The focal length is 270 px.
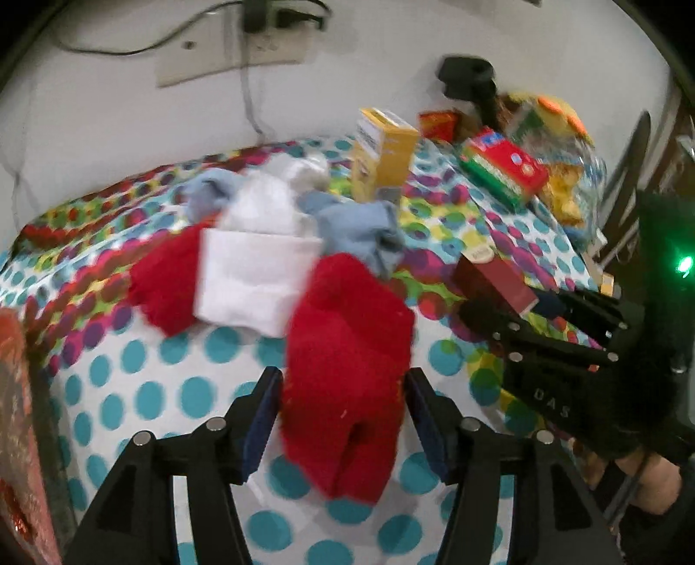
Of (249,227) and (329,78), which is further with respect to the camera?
(329,78)

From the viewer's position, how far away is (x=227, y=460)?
6.2 cm

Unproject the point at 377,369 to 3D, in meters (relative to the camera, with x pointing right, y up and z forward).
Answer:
(0.015, -0.031, 0.114)

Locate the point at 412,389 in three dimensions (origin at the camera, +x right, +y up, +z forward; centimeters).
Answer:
(2.9, -3.7, 10.4)

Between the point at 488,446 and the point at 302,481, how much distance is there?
9.4 cm

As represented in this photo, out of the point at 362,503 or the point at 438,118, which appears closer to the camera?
the point at 362,503

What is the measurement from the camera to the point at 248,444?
69 mm

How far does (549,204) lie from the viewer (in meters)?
0.26

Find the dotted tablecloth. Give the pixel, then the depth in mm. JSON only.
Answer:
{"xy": [174, 391], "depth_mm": 128}

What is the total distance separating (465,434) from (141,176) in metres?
0.39

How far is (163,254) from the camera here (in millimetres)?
128

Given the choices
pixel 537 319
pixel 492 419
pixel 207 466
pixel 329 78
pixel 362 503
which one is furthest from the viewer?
pixel 329 78

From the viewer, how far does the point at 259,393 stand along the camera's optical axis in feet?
0.30

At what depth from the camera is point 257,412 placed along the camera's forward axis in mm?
82

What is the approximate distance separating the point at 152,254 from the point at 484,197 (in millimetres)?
338

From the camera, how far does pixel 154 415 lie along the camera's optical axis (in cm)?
11.7

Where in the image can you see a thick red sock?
(348, 348)

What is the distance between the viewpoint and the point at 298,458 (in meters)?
0.11

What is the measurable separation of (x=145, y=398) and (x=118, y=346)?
49 millimetres
